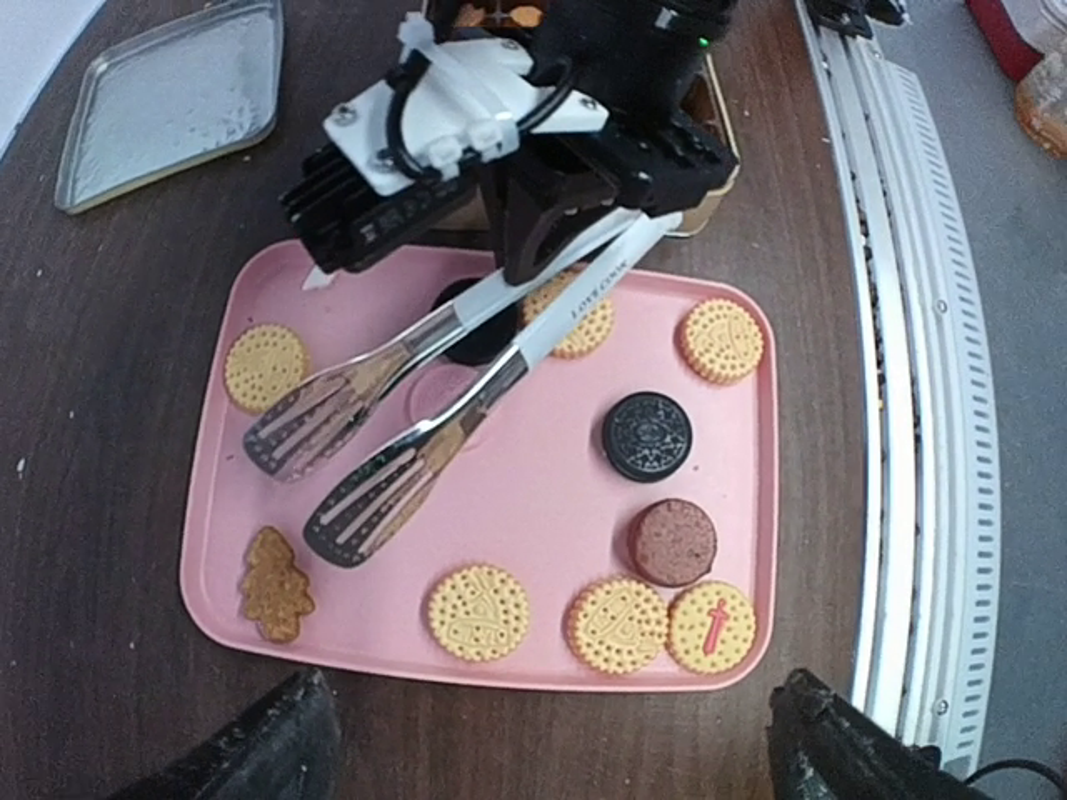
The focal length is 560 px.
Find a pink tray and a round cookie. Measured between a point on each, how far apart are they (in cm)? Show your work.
Pink tray: pixel (530, 504), depth ≈ 27.6 cm
Round cookie: pixel (479, 607), depth ≈ 25.2 cm
Gap across the image ≈ 5.2 cm
Depth gap = 27.6 - 25.2 = 2.4 cm
Total distance = √(gap across the image² + depth gap²) = √(5.2² + 2.4²) = 5.7 cm
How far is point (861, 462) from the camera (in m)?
0.30
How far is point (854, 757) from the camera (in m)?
0.06
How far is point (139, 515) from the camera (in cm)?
25.3
